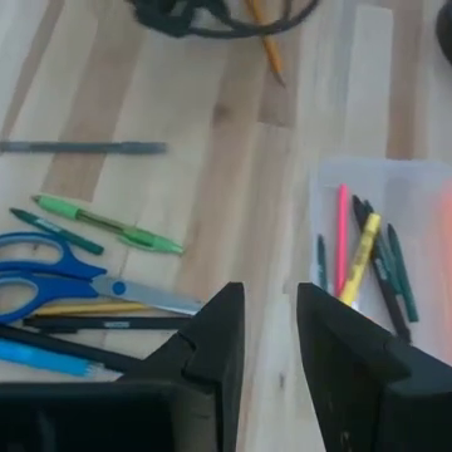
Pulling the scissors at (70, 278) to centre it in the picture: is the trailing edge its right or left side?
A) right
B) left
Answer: B
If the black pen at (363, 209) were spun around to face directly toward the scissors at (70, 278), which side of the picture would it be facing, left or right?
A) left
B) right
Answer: A
